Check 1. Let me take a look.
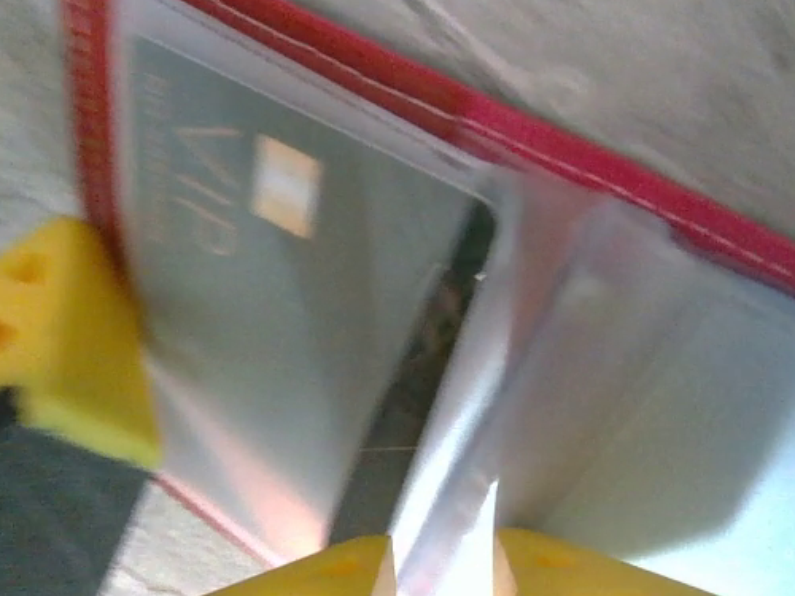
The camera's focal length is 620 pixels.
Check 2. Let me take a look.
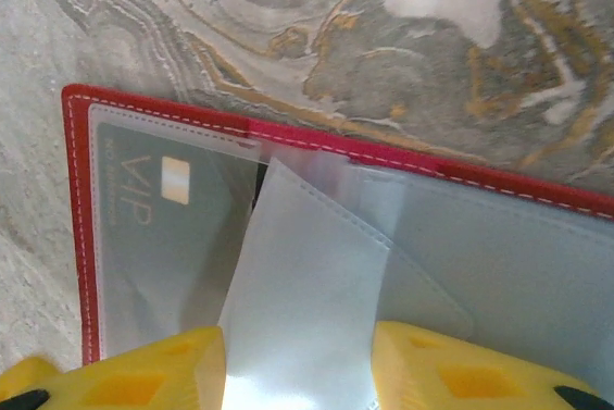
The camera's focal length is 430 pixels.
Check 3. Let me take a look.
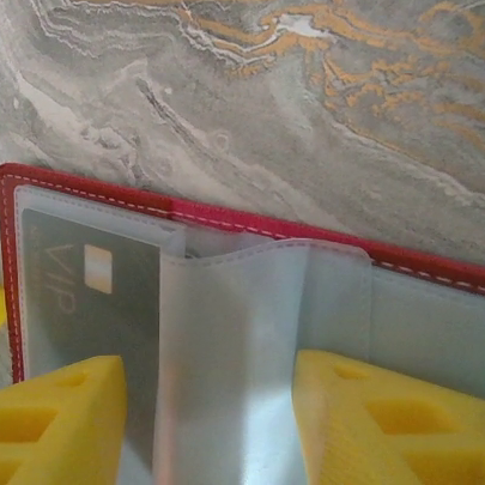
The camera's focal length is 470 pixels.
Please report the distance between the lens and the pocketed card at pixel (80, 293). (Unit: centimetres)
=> 12 centimeters
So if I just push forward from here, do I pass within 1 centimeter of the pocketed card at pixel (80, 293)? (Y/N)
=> N
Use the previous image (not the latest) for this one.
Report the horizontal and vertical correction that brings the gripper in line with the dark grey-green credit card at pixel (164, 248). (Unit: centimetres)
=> 4 centimeters left / 0 centimeters up
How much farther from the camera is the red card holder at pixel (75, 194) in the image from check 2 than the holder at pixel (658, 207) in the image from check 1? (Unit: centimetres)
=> 7 centimeters
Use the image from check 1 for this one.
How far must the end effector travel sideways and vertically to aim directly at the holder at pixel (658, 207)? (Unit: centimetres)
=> 2 centimeters right / 5 centimeters up
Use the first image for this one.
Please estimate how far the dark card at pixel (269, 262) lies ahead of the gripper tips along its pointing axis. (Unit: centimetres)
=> 2 centimeters
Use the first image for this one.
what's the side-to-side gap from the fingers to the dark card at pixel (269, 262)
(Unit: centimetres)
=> 3 centimeters left
